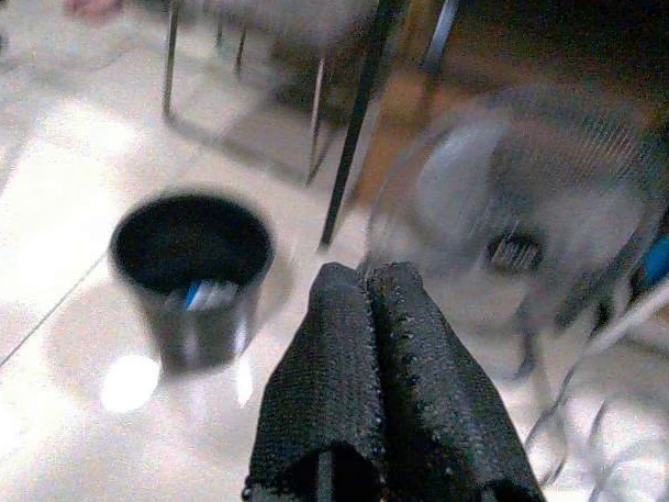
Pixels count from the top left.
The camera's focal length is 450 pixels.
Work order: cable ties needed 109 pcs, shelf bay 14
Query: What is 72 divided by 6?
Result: 12
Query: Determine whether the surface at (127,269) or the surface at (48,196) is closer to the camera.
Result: the surface at (127,269)
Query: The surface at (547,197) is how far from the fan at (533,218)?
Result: roughly 3.8 cm
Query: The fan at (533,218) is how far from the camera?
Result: Roughly 64.6 cm.
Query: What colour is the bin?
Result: Black
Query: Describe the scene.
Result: A gripper with dark, textured fingers points down at a shiny, light tiled floor. A black bin with something blue and white inside stands on the left, and a round fan with a wire guard is on the right. Thin metal furniture legs are visible in the background, and the image is somewhat blurry.
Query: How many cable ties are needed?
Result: 109 pcs
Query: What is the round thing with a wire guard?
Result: A fan
